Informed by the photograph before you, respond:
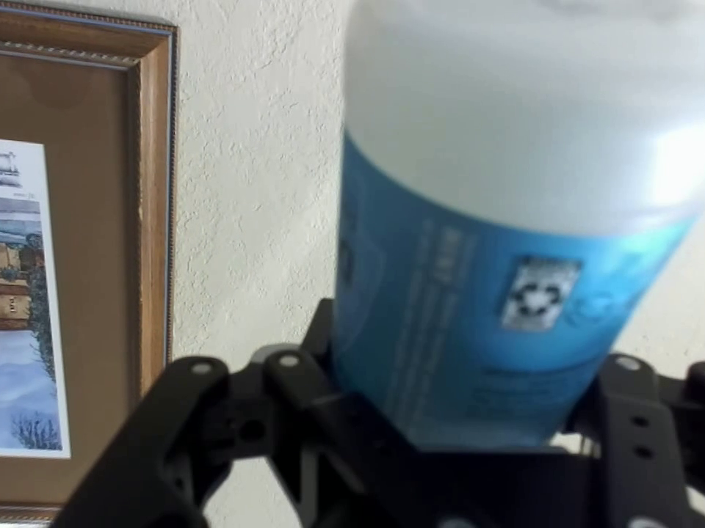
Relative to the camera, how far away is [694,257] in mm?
579

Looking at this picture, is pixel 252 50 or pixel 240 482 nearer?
pixel 252 50

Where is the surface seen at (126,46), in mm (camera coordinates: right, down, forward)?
(-172, -166, 401)

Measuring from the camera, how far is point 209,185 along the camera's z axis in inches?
18.66

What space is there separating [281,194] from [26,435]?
0.38 m

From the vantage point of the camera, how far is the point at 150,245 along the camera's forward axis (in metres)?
0.47

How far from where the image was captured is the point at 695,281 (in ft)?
1.95

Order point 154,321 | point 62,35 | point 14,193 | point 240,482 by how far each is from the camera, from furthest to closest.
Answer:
point 240,482 → point 154,321 → point 14,193 → point 62,35

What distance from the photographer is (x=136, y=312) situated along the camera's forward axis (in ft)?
1.66

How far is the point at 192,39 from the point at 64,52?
9.6 centimetres

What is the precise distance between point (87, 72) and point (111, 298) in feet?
0.67

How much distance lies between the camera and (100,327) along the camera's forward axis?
509mm

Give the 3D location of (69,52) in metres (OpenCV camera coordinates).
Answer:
(-0.214, -0.160, 0.395)

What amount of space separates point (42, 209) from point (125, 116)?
0.375 ft

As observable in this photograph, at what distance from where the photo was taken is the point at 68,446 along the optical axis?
22.43 inches

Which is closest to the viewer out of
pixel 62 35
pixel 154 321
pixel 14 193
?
pixel 62 35

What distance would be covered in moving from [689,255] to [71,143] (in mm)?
601

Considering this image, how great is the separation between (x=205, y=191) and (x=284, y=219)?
0.247 ft

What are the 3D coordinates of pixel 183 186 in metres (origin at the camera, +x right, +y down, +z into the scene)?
(-0.150, -0.069, 0.471)

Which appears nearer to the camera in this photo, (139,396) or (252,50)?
(252,50)

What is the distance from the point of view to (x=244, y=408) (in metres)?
0.12

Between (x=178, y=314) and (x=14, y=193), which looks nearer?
(x=14, y=193)

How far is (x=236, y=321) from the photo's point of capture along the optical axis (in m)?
0.54
